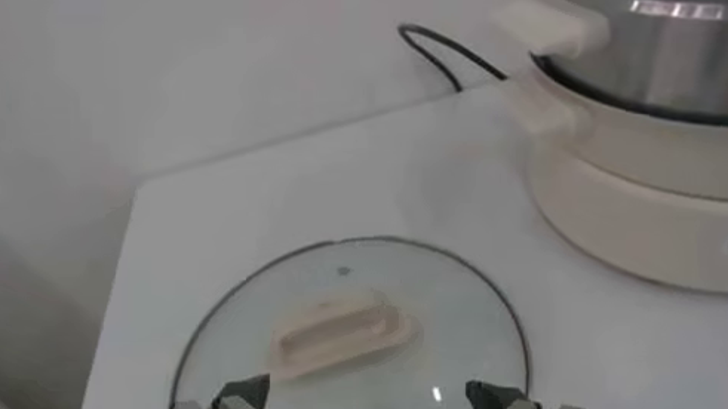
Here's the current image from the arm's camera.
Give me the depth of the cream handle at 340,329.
36.0 cm
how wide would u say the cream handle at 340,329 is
4.5 cm
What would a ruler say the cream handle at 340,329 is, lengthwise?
10.1 cm
